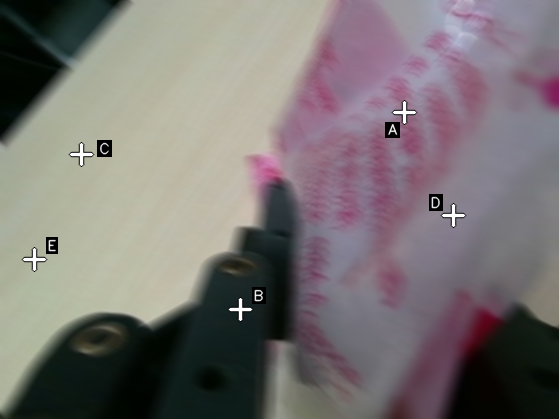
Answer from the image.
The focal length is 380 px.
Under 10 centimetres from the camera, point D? Yes.
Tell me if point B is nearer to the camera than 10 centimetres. Yes.
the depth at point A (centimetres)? 8.1 centimetres.
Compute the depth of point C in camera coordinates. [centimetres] 31.0 centimetres.
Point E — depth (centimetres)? 27.6 centimetres.
